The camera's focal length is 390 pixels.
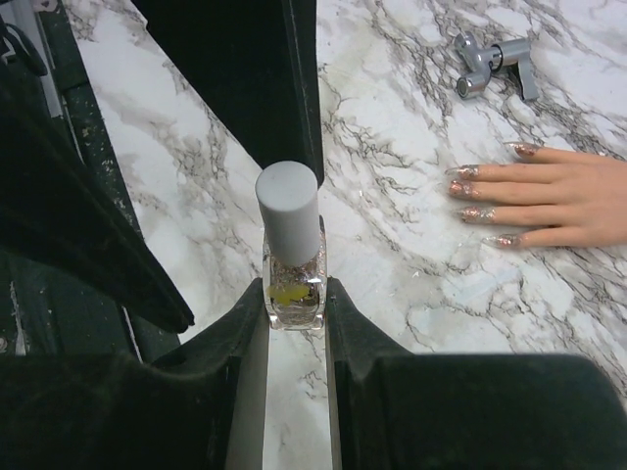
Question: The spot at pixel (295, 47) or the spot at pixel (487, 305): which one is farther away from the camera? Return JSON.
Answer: {"result": "spot at pixel (487, 305)"}

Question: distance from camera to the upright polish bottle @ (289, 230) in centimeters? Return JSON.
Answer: {"result_cm": 10.0}

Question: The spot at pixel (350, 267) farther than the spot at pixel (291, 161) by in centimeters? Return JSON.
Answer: {"result_cm": 18.9}

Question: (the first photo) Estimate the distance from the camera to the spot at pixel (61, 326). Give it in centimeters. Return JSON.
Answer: {"result_cm": 26.1}

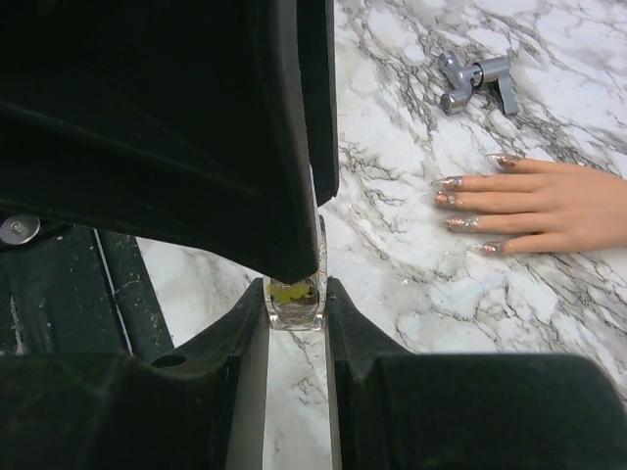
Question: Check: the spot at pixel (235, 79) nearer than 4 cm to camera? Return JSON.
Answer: {"result": false}

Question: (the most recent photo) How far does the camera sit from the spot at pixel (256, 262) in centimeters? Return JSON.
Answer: {"result_cm": 10.1}

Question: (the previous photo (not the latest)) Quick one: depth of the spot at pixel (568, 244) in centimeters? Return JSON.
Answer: {"result_cm": 29.4}

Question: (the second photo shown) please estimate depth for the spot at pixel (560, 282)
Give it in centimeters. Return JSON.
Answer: {"result_cm": 30.4}

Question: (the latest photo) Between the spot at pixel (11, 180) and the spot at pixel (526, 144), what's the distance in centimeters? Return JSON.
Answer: {"result_cm": 41.5}

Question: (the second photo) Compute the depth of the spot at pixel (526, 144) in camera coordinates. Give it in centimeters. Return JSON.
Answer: {"result_cm": 37.9}

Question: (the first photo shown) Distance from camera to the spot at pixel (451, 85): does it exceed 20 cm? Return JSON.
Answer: {"result": true}

